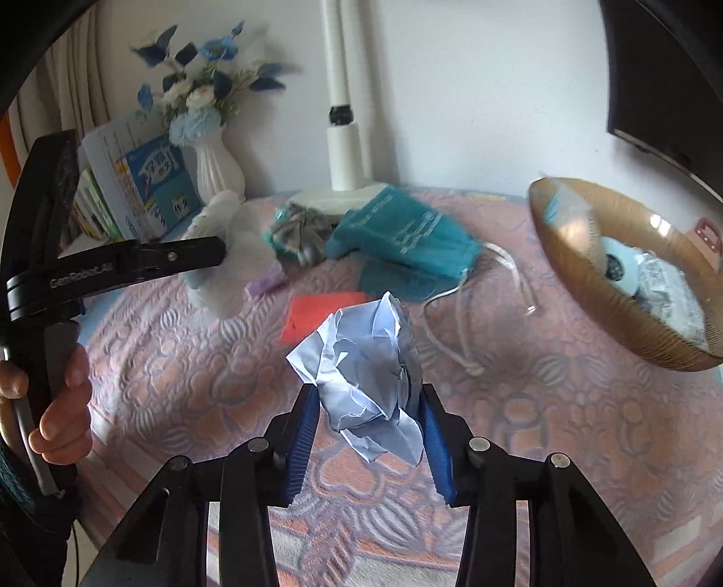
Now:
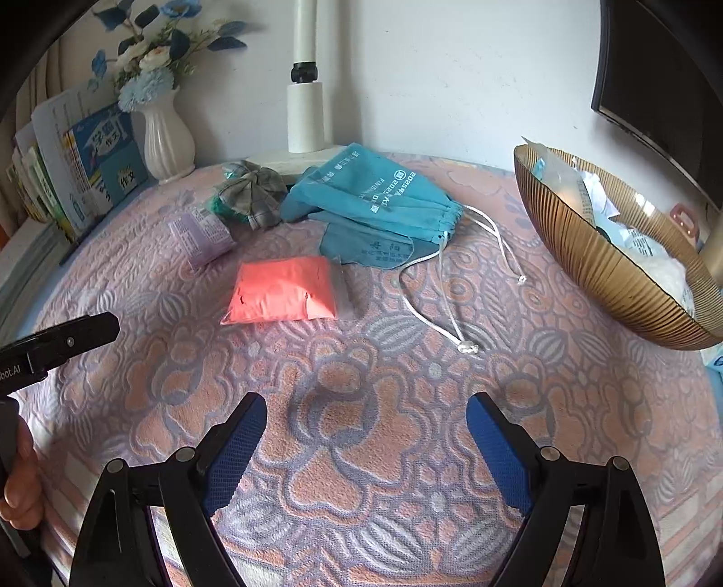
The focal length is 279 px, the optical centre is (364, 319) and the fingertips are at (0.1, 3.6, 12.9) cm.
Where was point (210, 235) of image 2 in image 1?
[264, 267]
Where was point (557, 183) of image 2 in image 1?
[567, 216]
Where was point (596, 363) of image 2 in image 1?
[597, 385]
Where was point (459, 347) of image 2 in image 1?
[468, 369]
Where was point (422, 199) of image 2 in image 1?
[447, 239]
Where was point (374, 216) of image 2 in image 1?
[404, 257]
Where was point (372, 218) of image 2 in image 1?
[403, 258]
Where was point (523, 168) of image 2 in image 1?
[534, 205]
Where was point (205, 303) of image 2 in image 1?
[261, 327]
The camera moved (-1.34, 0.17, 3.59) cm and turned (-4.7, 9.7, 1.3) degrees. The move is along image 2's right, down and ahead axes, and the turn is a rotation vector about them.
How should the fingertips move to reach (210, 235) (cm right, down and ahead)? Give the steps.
Same point in image 1: (264, 267)
Lens distortion: too large to triangulate
Estimated depth ≈ 18.7 cm
Right of the camera ≈ -12.0 cm
Down from the camera ≈ -6.6 cm
Offset = (right, down, depth) - fingertips = (-12.0, -6.6, 18.7) - (0.1, 3.6, 12.9) = (-12.1, -10.2, 5.8) cm
Would closing now pinch that exact spot? no
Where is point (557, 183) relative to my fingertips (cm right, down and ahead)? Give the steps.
Same point in image 1: (567, 216)
Lens distortion: too large to triangulate
Estimated depth ≈ 14.9 cm
Right of the camera ≈ 14.1 cm
Down from the camera ≈ -10.0 cm
Offset = (right, down, depth) - fingertips = (14.1, -10.0, 14.9) - (0.1, 3.6, 12.9) = (14.0, -13.6, 2.0) cm
Would closing now pinch that exact spot? no
